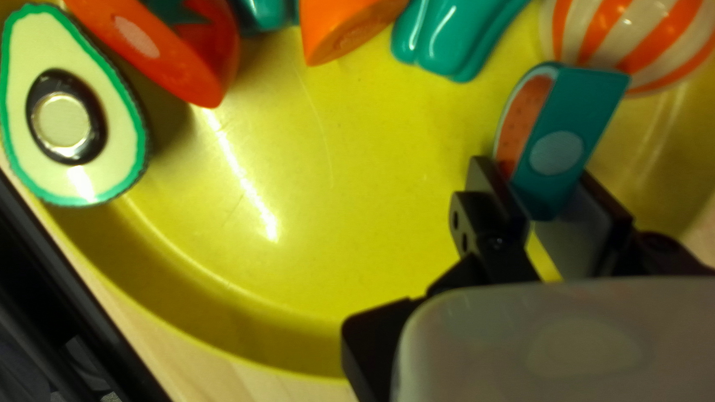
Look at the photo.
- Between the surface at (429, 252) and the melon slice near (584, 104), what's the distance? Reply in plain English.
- The distance is about 0.08 m.
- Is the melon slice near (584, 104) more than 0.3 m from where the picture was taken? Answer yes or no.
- no
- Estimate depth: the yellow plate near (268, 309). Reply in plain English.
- Looks like 0.19 m.
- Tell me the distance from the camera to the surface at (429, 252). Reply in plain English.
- 0.18 m.
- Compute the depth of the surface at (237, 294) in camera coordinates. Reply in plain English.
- 0.19 m from the camera.
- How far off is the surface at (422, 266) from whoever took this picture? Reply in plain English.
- It's 0.18 m away.
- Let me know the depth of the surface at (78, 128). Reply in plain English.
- 0.14 m.
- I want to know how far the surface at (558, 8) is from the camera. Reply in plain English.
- Somewhere near 0.13 m.
